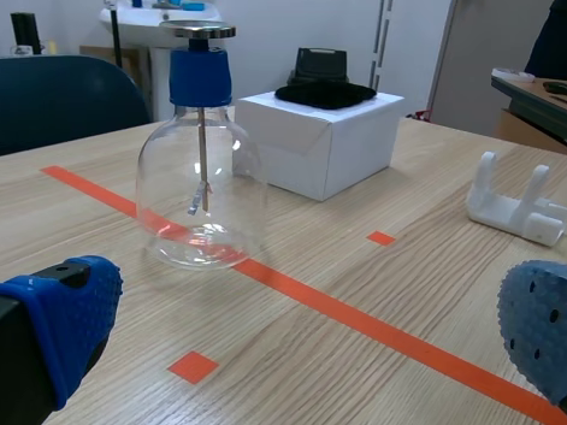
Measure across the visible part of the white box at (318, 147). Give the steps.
True size ≈ 8.4 cm
Endpoints: (318, 200), (319, 108)
Size in the image = √((319 - 318)² + (200 - 108)²) = 92 px
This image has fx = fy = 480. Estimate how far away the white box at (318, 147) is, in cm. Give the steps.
Depth = focal length × true size / size in the image = 480 × 8.4 / 92 = 43.8 cm
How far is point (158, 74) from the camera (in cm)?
233.0
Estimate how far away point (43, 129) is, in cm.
62.7
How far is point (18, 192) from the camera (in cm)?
44.0
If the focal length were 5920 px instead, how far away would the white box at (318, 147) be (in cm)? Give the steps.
Depth = focal length × true size / size in the image = 5920 × 8.4 / 92 = 540.5 cm
